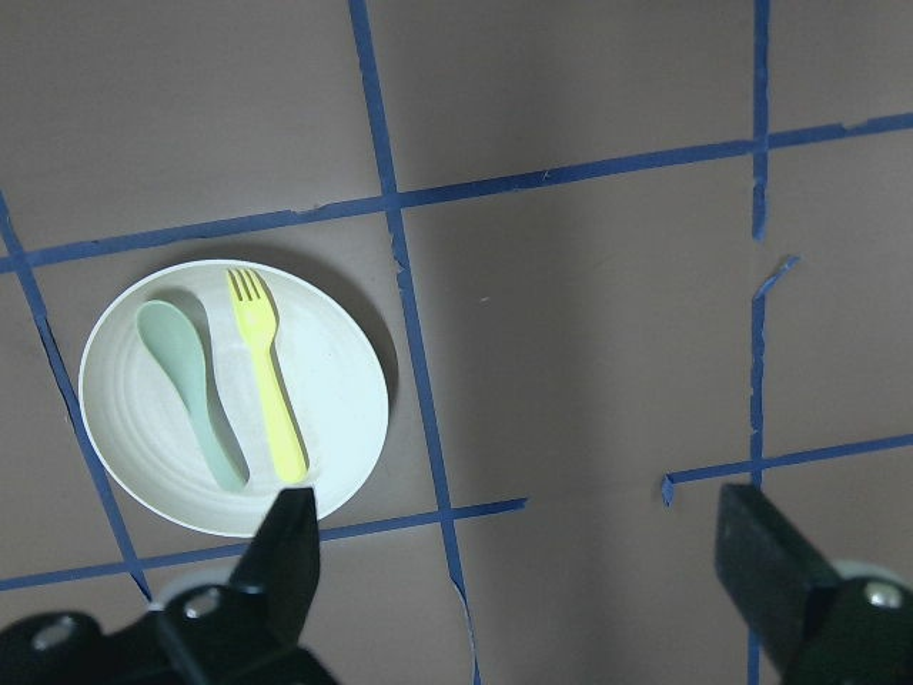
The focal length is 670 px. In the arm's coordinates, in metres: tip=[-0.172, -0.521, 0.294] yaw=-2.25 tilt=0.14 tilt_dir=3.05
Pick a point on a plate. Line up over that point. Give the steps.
Plate: at (344, 408)
Where the gripper would land: (460, 259)
Error right in the image: about -0.083 m
Error up in the image: about -0.102 m
Image right, in the arm's axes = (cos(yaw), sin(yaw)) = (cos(-2.25), sin(-2.25)) = (-0.628, -0.778)
Image up, in the arm's axes = (-sin(yaw), cos(yaw)) = (0.778, -0.628)
Move = error right * image right + error up * image up = -0.083 * (-0.628, -0.778) + (-0.102) * (0.778, -0.628) = (-0.027, 0.129) m
New position = tip + move = (-0.172, -0.521) + (-0.027, 0.129) = (-0.199, -0.392) m
Length of the move = sqrt((-0.027)^2 + 0.129^2) = 0.132 m
Lined up to begin with (within 0.02 m)? 0.132 >= 0.02, so no
